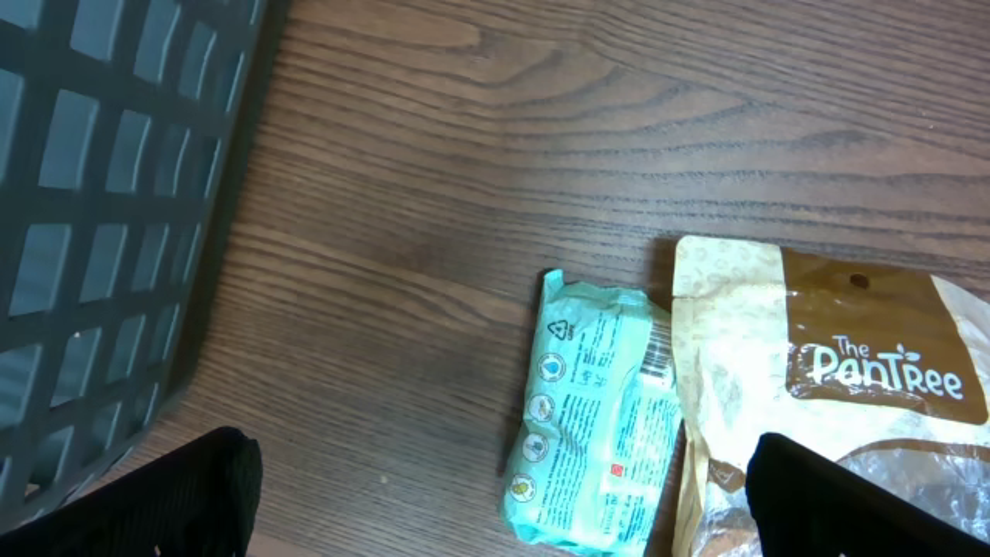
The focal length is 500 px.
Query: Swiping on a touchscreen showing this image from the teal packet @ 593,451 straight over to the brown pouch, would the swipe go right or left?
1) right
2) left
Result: 1
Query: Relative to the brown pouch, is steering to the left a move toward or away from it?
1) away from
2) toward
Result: 1
